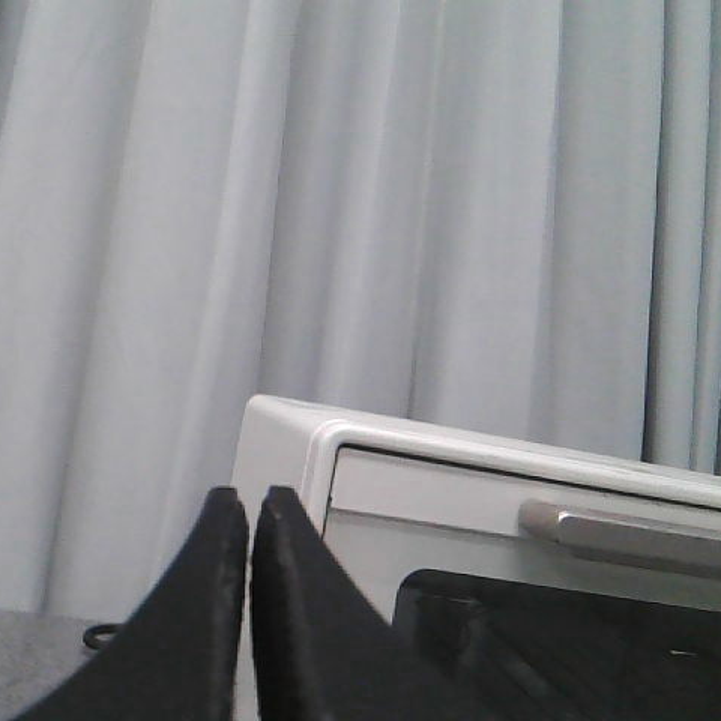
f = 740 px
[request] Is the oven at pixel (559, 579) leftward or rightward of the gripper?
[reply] right
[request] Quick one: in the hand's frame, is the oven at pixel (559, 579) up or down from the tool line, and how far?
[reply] down: 128mm
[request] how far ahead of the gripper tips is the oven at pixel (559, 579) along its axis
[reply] approx. 148mm
